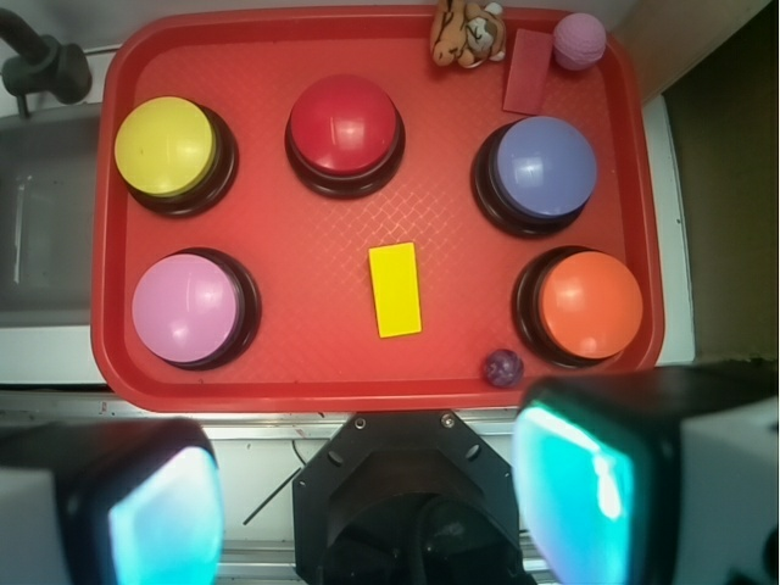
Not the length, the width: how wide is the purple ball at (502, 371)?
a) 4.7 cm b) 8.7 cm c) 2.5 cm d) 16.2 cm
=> c)
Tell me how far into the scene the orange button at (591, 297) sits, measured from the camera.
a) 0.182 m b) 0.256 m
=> b)
